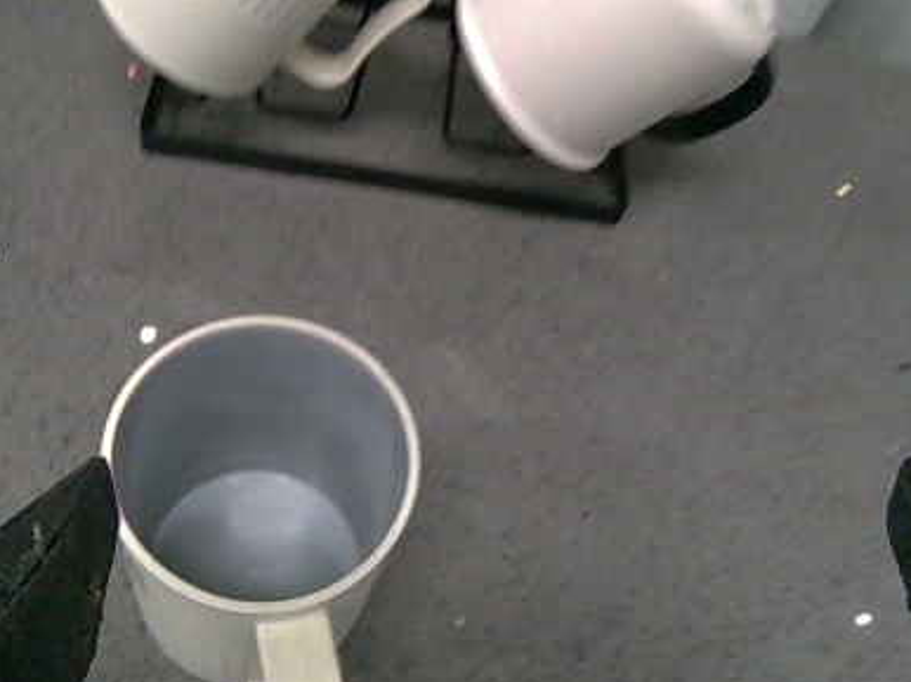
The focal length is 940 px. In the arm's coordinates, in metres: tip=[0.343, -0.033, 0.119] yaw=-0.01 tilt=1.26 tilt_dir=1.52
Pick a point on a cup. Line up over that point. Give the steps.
Cup: at (263, 437)
Where the gripper would land: below the picture
Offset right in the picture: about -0.032 m
Offset up in the picture: about 0.124 m
Picture right, in the arm's axes = (cos(yaw), sin(yaw)) = (cos(-0.01), sin(-0.01)) = (1.000, -0.010)
Picture up, in the arm's axes = (-sin(yaw), cos(yaw)) = (0.010, 1.000)
Move = offset right * picture right + offset up * picture up = -0.032 * (1.000, -0.010) + 0.124 * (0.010, 1.000) = (-0.031, 0.124) m
New position = tip + move = (0.343, -0.033) + (-0.031, 0.124) = (0.312, 0.091) m
Distance to move = sqrt((-0.031)^2 + 0.124^2) = 0.128 m
Lined up to begin with (within 0.02 m)? 0.128 >= 0.02, so no
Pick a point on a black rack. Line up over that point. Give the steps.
Black rack: at (274, 133)
Where the gripper would land: below the picture
Offset right in the picture: about -0.045 m
Offset up in the picture: about 0.287 m
Picture right, in the arm's axes = (cos(yaw), sin(yaw)) = (cos(-0.01), sin(-0.01)) = (1.000, -0.010)
Picture up, in the arm's axes = (-sin(yaw), cos(yaw)) = (0.010, 1.000)
Move = offset right * picture right + offset up * picture up = -0.045 * (1.000, -0.010) + 0.287 * (0.010, 1.000) = (-0.042, 0.287) m
New position = tip + move = (0.343, -0.033) + (-0.042, 0.287) = (0.301, 0.254) m
Distance to move = sqrt((-0.042)^2 + 0.287^2) = 0.290 m
Lined up to begin with (within 0.02 m)? 0.290 >= 0.02, so no
